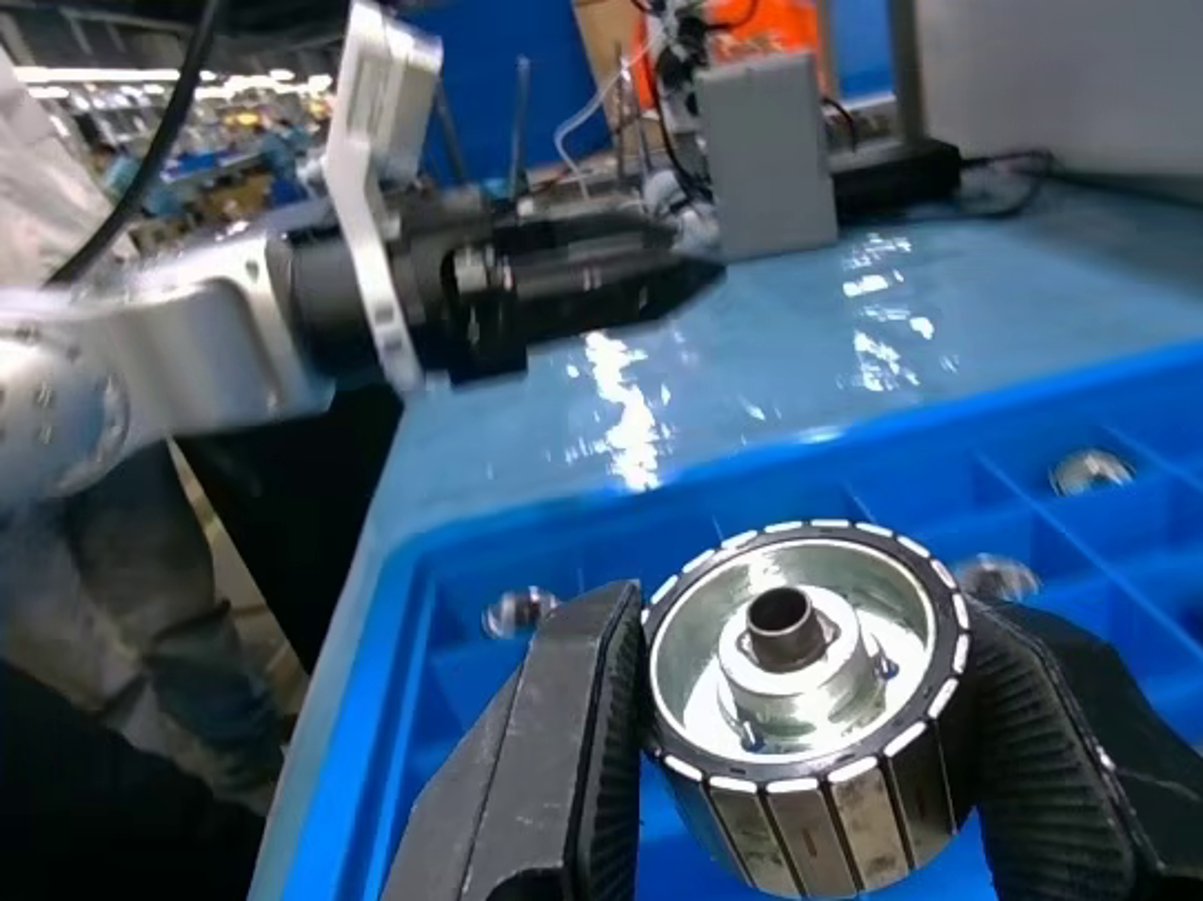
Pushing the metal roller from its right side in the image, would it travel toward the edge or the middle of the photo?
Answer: The middle.
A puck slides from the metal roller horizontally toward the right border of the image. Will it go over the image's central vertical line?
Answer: No.
